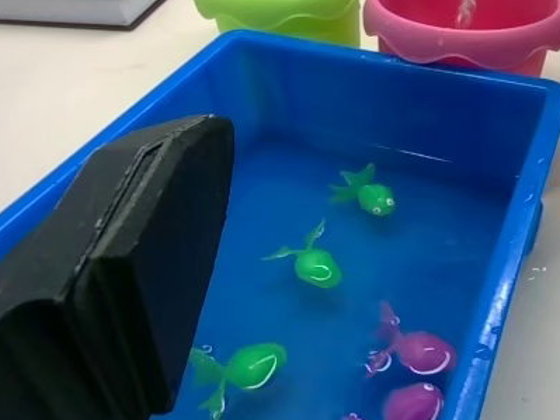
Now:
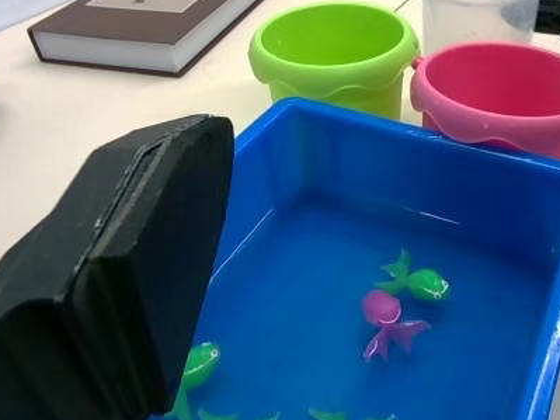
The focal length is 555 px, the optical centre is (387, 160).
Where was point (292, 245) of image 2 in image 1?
[246, 186]
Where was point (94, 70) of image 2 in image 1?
[41, 28]
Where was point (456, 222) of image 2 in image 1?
[417, 152]
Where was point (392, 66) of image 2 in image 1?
out of view
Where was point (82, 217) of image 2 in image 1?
on the gripper
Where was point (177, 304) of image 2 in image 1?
on the gripper
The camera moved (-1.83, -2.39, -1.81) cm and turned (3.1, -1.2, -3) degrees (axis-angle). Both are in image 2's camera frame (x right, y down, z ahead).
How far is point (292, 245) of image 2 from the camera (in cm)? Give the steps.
In image 1: (246, 186)
Lens distortion: small
Without the rotation = (246, 186) rotated by (-3.1, 1.2, 3) degrees = (256, 209)
Disparity in x = 256 − 292 = -36 px
Pixels from centre = 256 − 387 = -131 px
Depth = (focal length × move right − pixels from centre × move ahead) / disparity = (555 × (-1.83) − (-131) × (-1.81)) / (-36) = (-1015.65 − 237.11) / (-36) = -1252.76 / (-36) = 34.8 cm
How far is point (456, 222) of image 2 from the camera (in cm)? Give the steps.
In image 1: (417, 152)
Lens distortion: small
Without the rotation = (417, 152) rotated by (-3.1, 1.2, 3) degrees = (428, 184)
Disparity in y = 184 − 222 = -38 px
Pixels from centre = 184 − 160 = 24 px
Depth = (focal length × move down − pixels from centre × move ahead) / disparity = (555 × (-2.39) − 24 × (-1.81)) / (-38) = (-1326.45 − (-43.44)) / (-38) = -1283.01 / (-38) = 33.8 cm
